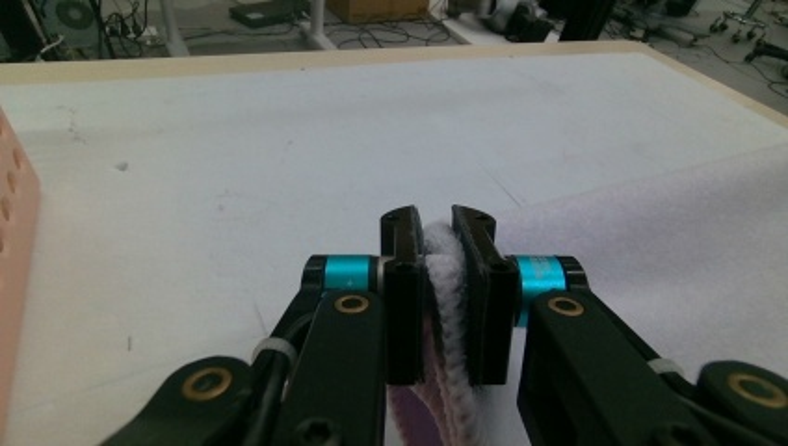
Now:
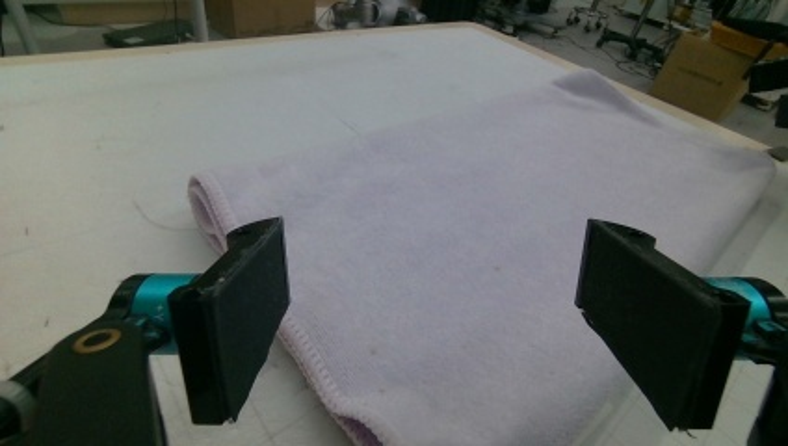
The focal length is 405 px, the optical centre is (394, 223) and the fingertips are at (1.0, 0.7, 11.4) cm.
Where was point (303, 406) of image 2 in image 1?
out of view
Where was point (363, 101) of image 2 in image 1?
[526, 158]
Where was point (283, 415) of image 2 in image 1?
out of view
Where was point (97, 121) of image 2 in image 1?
[222, 162]
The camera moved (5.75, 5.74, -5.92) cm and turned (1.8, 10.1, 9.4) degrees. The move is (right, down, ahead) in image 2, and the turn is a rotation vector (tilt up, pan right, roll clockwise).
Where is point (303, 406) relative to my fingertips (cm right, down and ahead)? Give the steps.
Match in image 1: out of view, so can't triangulate
Estimated depth ≈ 13.9 cm
Right of the camera = (x - centre x) · depth / focal length = (303 - 394) · 13.9 / 405 = -3.1 cm
Down from the camera = (y - centre y) · depth / focal length = (406 - 223) · 13.9 / 405 = 6.3 cm
From the fingertips = (right, down, depth) - fingertips = (-3.1, 6.3, 13.9) - (1.0, 0.7, 11.4) = (-4.1, 5.6, 2.5) cm
If I closed now, would that point be between the fingertips? no
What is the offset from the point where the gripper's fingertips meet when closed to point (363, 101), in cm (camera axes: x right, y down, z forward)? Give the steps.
Match in image 1: (526, 158)
Lens distortion: small
Without the rotation = (526, 158) rotated by (-1.8, -10.1, -9.4) degrees = (440, 159)
Shift in x = 440 - 363 = 77 px
Pixels from centre = 440 - 394 = 46 px
Depth = (focal length · move right - pixels from centre · move ahead) / shift = (405 · 5.75 - 46 · (-5.92)) / 77 = (2328.75 - (-272.32)) / 77 = 2601.07 / 77 = 33.8 cm
Right of the camera = (x - centre x) · depth / focal length = (363 - 394) · 33.8 / 405 = -2.6 cm
Down from the camera = (y - centre y) · depth / focal length = (101 - 223) · 33.8 / 405 = -10.2 cm
From the fingertips = (right, down, depth) - fingertips = (-2.6, -10.2, 33.8) - (1.0, 0.7, 11.4) = (-3.6, -10.9, 22.4) cm
If I closed now, would that point be between the fingertips? no
